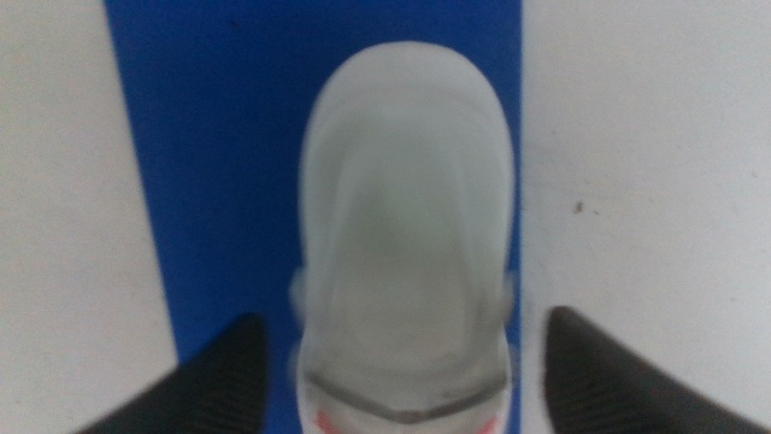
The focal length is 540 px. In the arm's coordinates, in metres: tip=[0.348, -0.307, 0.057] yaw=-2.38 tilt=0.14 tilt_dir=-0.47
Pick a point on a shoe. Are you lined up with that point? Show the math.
Shoe: pixel (402, 288)
Spot straight below the gripper: (409, 314)
Error right in the image ≈ -0.002 m
Error up in the image ≈ 0.007 m
Image right, in the arm's axes = (cos(yaw), sin(yaw)) = (cos(-2.38), sin(-2.38)) = (-0.724, -0.690)
Image up, in the arm's axes = (-sin(yaw), cos(yaw)) = (0.690, -0.724)
Move = error right × image right + error up × image up = -0.002 × (-0.724, -0.690) + 0.007 × (0.690, -0.724) = (0.006, -0.004) m
New position = tip + move = (0.348, -0.307) + (0.006, -0.004) = (0.354, -0.311) m
Length of the move = √(0.006² + (-0.004)²) = 0.007 m
Lined up (within 0.02 m)? 0.007 < 0.02, so yes
